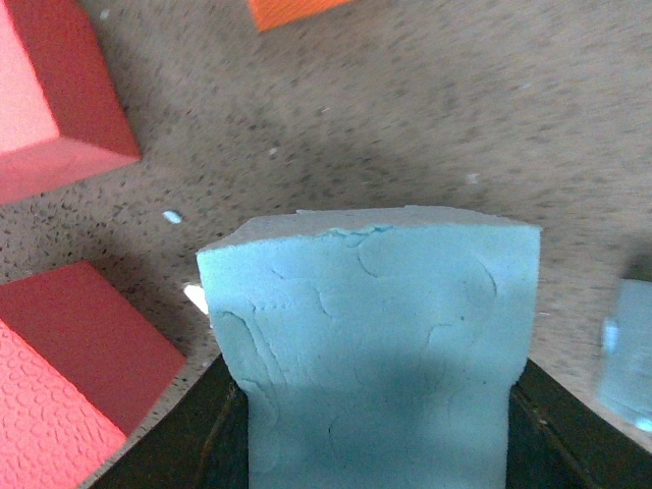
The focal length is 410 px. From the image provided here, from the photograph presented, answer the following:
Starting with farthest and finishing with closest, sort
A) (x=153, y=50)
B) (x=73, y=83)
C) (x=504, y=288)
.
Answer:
(x=153, y=50), (x=73, y=83), (x=504, y=288)

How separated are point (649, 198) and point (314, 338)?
0.608 feet

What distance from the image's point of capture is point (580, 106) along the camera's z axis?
0.172 metres

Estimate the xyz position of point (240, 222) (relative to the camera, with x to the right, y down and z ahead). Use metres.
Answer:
(-0.034, -0.011, 0.162)

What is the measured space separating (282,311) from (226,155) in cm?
10.9

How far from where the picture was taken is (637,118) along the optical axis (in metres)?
0.174

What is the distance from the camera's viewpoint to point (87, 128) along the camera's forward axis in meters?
0.119

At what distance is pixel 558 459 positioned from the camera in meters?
0.061

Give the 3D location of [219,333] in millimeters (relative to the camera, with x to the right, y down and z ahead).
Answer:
(-18, 14, 69)

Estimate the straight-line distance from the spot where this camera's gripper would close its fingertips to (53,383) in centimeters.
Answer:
8.5

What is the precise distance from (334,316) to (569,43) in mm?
174

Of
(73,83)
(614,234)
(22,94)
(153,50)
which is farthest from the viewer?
(614,234)

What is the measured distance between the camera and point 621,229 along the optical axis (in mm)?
178

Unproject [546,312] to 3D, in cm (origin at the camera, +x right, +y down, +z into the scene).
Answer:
(9.7, 2.7, 17.7)

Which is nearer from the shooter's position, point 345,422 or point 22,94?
point 345,422

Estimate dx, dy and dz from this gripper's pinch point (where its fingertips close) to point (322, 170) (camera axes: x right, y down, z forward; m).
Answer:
(-0.012, -0.051, 0.063)

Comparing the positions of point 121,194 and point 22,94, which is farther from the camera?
point 121,194

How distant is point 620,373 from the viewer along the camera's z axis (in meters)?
0.170

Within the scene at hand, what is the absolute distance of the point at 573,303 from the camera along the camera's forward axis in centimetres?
17.8

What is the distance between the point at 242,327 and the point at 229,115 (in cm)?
11.5

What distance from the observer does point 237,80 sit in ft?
0.522

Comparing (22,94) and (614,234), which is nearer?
(22,94)

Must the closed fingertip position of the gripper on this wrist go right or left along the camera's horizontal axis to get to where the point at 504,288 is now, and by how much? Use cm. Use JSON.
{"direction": "right", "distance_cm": 2.0}

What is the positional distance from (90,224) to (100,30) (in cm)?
7.4

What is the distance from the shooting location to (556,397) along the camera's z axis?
7.2 cm

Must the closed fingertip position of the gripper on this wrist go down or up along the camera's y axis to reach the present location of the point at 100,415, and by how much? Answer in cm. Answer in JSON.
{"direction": "down", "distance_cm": 2.6}

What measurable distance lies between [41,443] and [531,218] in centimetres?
18.9
